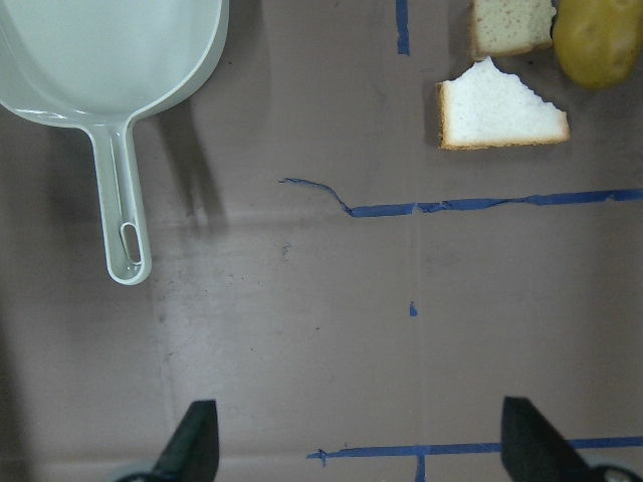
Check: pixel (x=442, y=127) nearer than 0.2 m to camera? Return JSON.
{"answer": false}

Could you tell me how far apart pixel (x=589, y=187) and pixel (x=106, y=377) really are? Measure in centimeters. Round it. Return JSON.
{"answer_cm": 49}

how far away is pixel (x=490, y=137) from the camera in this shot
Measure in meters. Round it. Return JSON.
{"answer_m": 0.40}

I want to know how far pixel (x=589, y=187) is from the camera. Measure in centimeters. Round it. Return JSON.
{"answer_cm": 42}

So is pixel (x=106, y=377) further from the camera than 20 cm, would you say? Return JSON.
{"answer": true}

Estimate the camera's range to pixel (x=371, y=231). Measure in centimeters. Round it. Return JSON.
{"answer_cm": 43}

